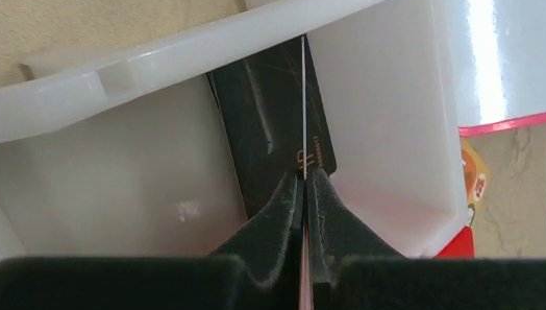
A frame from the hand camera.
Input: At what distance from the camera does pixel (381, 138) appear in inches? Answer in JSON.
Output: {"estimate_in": 8.2}
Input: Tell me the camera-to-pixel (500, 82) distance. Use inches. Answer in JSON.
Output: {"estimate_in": 8.9}
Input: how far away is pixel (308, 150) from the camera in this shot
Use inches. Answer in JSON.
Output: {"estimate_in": 9.2}
